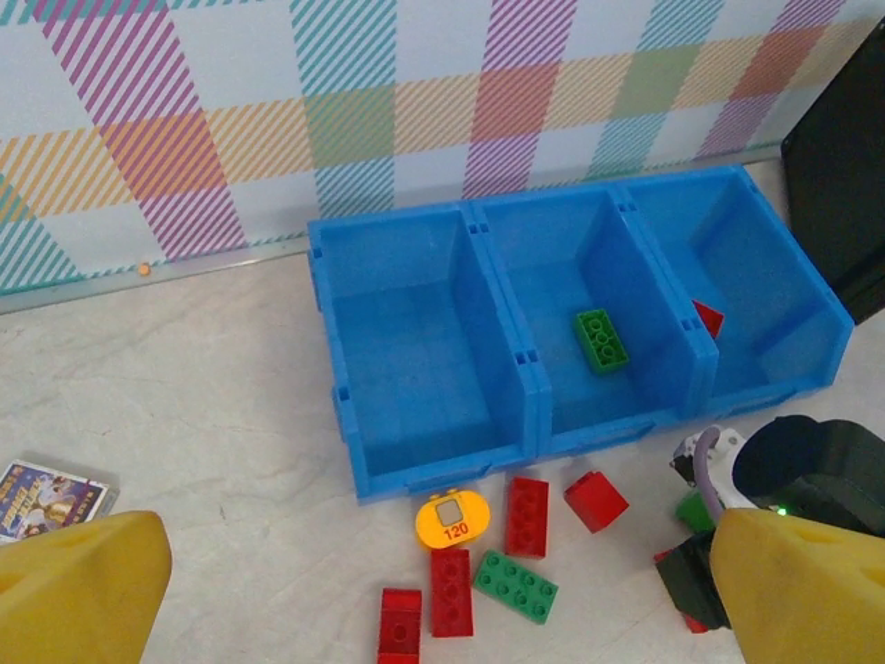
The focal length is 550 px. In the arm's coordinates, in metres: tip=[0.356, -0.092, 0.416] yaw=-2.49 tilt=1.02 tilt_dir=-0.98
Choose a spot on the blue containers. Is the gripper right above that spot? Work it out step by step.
Blue containers: at (443, 464)
Going straight down, the gripper lands at: (392, 644)
Gap right in the picture ≈ 0.036 m
Gap up in the picture ≈ 0.128 m
Picture right, in the arm's axes = (cos(yaw), sin(yaw)) = (cos(-2.49), sin(-2.49)) = (-0.795, -0.606)
Picture up, in the arm's axes = (-sin(yaw), cos(yaw)) = (0.606, -0.795)
Move = gap right × picture right + gap up × picture up = 0.036 × (-0.795, -0.606) + 0.128 × (0.606, -0.795) = (0.049, -0.124) m
Target = tip + move = (0.356, -0.092) + (0.049, -0.124) = (0.405, -0.216) m
Length of the move = √(0.049² + (-0.124)²) = 0.133 m
Lined up (within 0.02 m)? 0.133 ≥ 0.02, so no
